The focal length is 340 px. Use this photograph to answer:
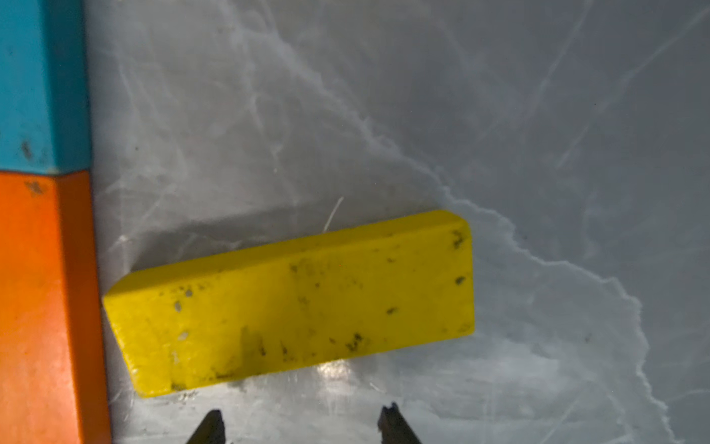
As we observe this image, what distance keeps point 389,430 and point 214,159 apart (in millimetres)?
79

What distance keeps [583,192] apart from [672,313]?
2.08 inches

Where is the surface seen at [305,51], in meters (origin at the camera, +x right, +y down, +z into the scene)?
(-0.013, -0.039, 0.084)

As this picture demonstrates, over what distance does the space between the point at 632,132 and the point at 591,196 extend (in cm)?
1.8

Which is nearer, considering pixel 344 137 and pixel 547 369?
pixel 344 137

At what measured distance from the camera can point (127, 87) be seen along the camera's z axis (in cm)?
7.7

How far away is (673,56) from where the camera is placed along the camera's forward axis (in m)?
0.102

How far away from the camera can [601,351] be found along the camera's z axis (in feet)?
0.402

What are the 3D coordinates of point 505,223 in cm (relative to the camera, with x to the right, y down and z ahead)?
(4.2, 0.1, 10.5)

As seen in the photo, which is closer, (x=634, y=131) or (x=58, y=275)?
(x=58, y=275)

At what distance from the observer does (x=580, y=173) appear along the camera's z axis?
0.105 metres

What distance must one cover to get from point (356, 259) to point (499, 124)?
5.2 cm

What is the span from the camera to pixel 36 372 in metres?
0.074

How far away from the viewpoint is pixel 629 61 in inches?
3.94

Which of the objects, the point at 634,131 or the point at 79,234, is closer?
the point at 79,234

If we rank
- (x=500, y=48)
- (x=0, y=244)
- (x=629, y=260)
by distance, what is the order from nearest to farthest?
1. (x=0, y=244)
2. (x=500, y=48)
3. (x=629, y=260)

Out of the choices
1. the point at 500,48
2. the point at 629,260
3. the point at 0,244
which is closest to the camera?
the point at 0,244

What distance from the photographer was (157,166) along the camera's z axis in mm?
82

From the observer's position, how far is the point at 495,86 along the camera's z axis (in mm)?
95

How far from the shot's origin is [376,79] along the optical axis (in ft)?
0.291

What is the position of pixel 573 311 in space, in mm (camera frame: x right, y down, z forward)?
(67, 27, 117)

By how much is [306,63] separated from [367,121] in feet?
0.066

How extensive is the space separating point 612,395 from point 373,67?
13.0cm
